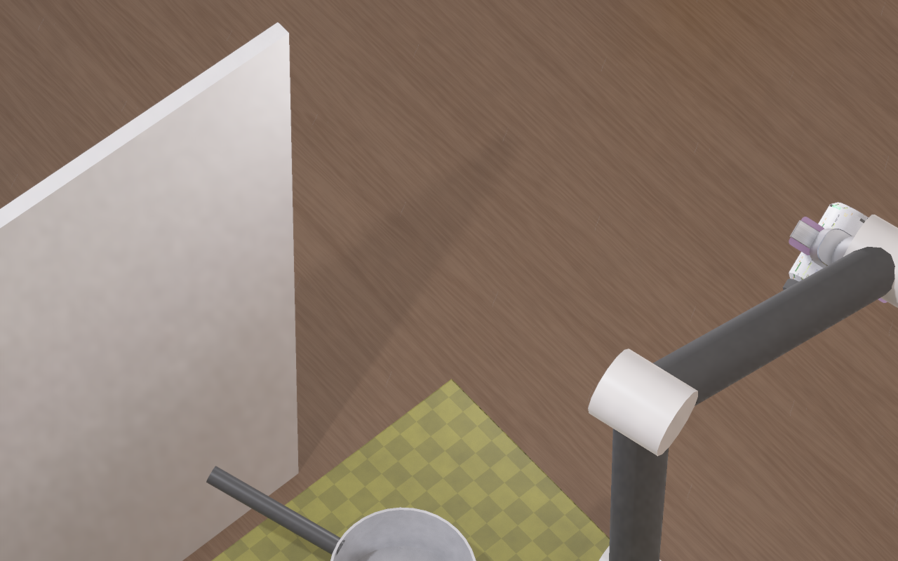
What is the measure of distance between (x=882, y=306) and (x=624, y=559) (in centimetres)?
147.7

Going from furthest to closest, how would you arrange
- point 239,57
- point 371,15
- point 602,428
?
point 371,15, point 602,428, point 239,57

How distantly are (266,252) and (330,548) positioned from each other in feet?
1.710

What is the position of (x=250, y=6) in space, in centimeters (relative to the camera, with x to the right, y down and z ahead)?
(-32.9, -45.5, 457.2)

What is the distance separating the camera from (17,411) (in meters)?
3.353

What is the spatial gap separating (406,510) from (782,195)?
1.433 meters

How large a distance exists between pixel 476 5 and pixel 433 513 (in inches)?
62.87

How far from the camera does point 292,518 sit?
315.0 cm

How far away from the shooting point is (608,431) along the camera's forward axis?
4.187m

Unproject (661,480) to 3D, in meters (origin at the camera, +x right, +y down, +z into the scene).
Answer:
(0.212, 0.200, 2.748)

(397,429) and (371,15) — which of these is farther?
(371,15)

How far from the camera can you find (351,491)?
3.288m

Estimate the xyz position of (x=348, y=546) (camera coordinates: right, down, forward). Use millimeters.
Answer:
(-116, 308, 3184)

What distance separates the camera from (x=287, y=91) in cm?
326.6

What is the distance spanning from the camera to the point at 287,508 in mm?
3159

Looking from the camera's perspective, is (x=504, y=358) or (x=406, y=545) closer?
(x=406, y=545)

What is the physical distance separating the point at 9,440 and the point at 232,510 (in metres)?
0.710

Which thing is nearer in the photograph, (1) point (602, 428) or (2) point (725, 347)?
(2) point (725, 347)

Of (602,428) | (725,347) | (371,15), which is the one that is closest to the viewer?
(725,347)

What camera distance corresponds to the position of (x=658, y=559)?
299.6cm

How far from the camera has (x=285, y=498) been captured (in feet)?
13.481

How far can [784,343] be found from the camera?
2710mm

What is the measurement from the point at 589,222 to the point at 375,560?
4.119 feet
